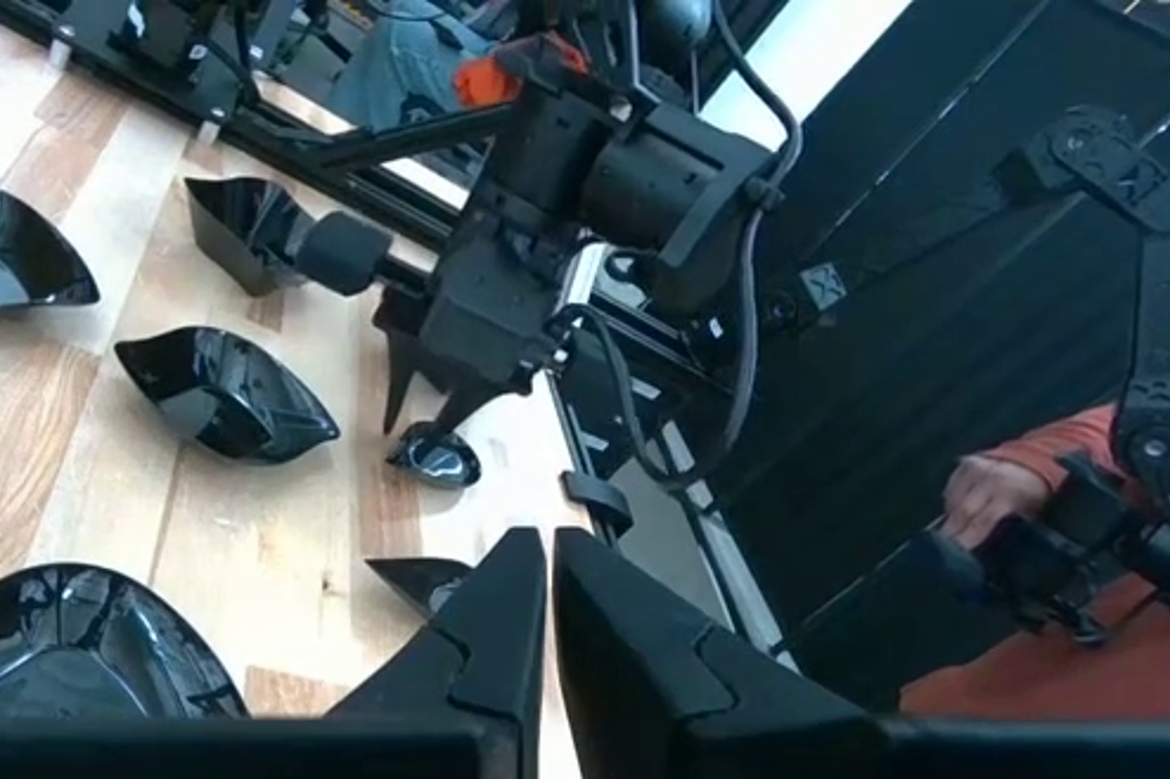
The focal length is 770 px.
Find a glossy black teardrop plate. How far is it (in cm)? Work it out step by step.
Location: (226, 391)
Endpoints: (128, 341), (320, 443)
Span in the image = sqrt((320 - 128)^2 + (443 - 341)^2) = 217 px
Actual span ≈ 10.1 cm
Distance = focal length * actual span / span in the image = 770 * 10.1 / 217 = 35.8 cm
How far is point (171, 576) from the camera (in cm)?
31.1
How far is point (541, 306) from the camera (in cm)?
36.3
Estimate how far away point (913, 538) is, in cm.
200.8
